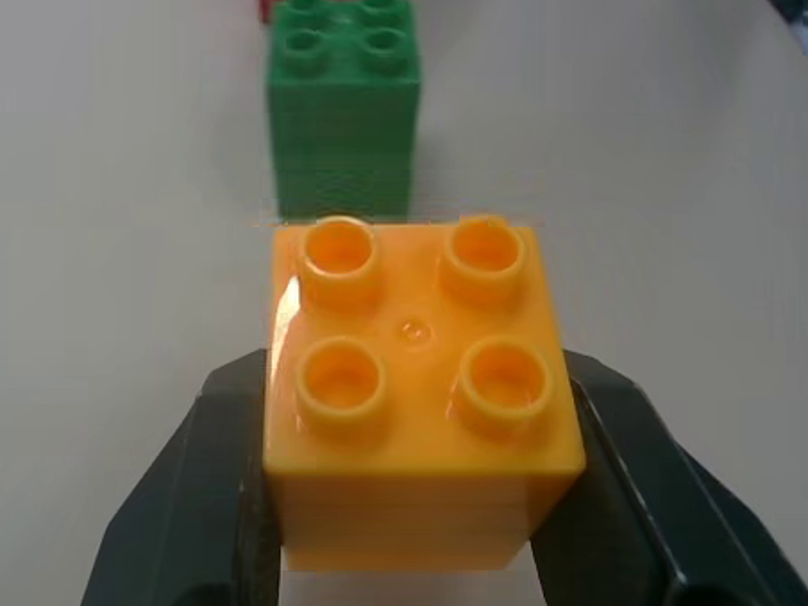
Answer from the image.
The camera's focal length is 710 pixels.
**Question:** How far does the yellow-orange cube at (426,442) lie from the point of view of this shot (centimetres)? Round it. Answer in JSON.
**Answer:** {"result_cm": 7}

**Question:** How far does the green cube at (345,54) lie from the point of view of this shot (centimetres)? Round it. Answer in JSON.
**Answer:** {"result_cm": 15}

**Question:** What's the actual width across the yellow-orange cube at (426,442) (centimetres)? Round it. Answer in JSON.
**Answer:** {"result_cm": 3}

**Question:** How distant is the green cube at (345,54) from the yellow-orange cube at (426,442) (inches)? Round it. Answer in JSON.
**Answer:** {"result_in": 4}

